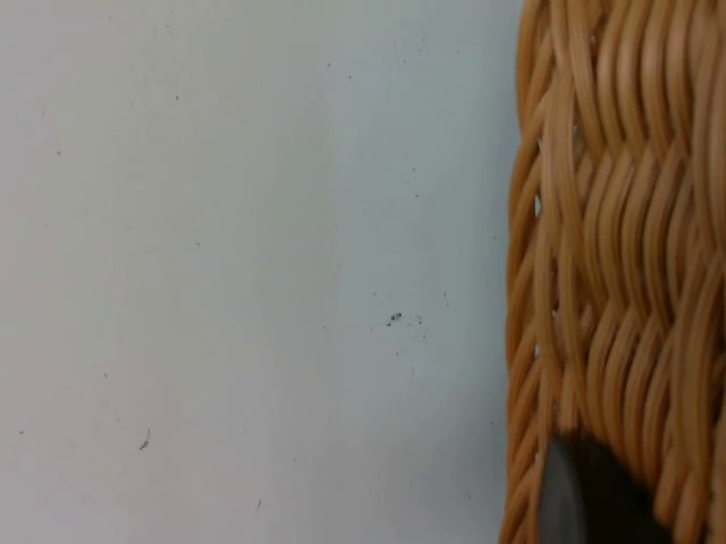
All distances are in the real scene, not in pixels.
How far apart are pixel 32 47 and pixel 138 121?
3.1 centimetres

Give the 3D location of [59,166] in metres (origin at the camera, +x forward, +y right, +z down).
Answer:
(0.184, -0.081, -0.031)

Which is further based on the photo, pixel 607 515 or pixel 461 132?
pixel 461 132

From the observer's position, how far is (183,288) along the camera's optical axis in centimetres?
20.9

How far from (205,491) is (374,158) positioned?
126 mm

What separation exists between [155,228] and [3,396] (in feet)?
0.195

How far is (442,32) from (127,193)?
0.438 feet

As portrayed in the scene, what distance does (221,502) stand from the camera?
0.224 m

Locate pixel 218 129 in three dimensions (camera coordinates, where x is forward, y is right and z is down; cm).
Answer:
(21.1, -4.5, -4.7)

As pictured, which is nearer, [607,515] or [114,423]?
[607,515]

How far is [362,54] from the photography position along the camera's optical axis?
9.52 inches

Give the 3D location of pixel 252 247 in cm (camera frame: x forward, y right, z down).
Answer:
(22.2, -3.7, -1.2)

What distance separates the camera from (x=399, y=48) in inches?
9.88

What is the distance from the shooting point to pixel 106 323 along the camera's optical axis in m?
0.196

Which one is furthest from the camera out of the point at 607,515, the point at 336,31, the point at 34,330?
the point at 336,31

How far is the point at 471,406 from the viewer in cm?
29.4

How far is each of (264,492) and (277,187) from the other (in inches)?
4.01

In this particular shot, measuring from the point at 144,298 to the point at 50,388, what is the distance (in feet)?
0.112

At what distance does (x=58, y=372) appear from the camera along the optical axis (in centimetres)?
18.9

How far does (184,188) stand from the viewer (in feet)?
0.676

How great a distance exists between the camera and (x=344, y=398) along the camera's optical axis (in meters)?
0.251

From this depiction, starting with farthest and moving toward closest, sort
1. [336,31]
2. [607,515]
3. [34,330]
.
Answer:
[336,31], [34,330], [607,515]

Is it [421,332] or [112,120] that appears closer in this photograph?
[112,120]
